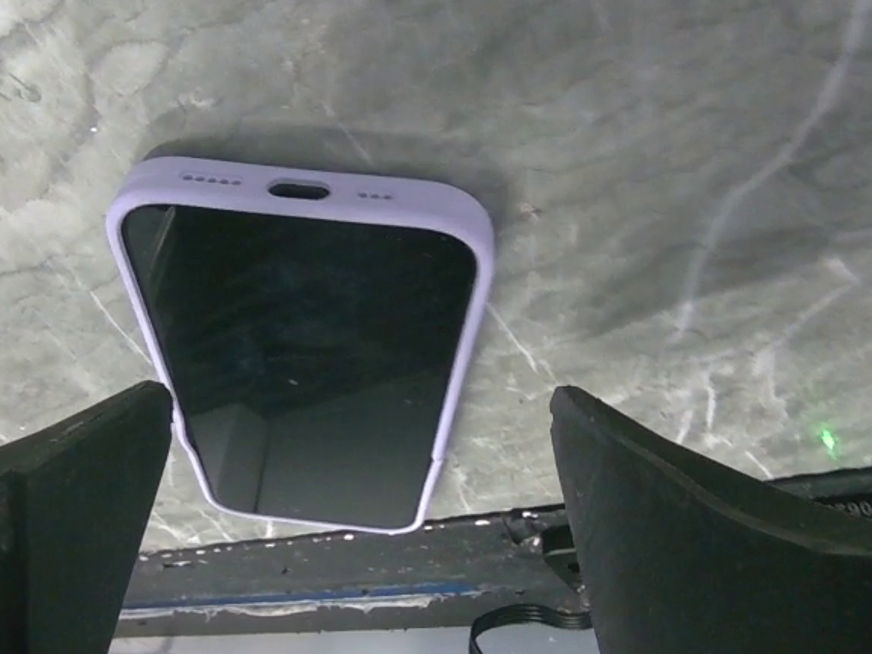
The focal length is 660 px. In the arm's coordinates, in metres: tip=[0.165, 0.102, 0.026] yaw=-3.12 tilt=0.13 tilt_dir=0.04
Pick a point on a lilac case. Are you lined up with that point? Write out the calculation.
Lilac case: at (167, 181)
Going straight down, the gripper lands at: (363, 359)
Error right in the image ≈ -0.035 m
Error up in the image ≈ 0.049 m
Image right, in the arm's axes = (cos(yaw), sin(yaw)) = (cos(-3.12), sin(-3.12)) = (-1.000, -0.022)
Image up, in the arm's axes = (-sin(yaw), cos(yaw)) = (0.022, -1.000)
Move = error right × image right + error up × image up = -0.035 × (-1.000, -0.022) + 0.049 × (0.022, -1.000) = (0.036, -0.048) m
Goal = tip + move = (0.165, 0.102) + (0.036, -0.048) = (0.201, 0.054) m
Distance to move = √(0.036² + (-0.048)²) = 0.060 m
Lined up (within 0.02 m)? 0.060 ≥ 0.02, so no
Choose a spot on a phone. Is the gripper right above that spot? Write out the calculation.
Phone: at (306, 274)
Going straight down, the gripper lands at: (363, 359)
Error right in the image ≈ -0.011 m
Error up in the image ≈ 0.028 m
Image right, in the arm's axes = (cos(yaw), sin(yaw)) = (cos(-3.12), sin(-3.12)) = (-1.000, -0.022)
Image up, in the arm's axes = (-sin(yaw), cos(yaw)) = (0.022, -1.000)
Move = error right × image right + error up × image up = -0.011 × (-1.000, -0.022) + 0.028 × (0.022, -1.000) = (0.012, -0.028) m
Goal = tip + move = (0.165, 0.102) + (0.012, -0.028) = (0.177, 0.074) m
Distance to move = √(0.012² + (-0.028)²) = 0.030 m
Lined up (within 0.02 m)? 0.030 ≥ 0.02, so no
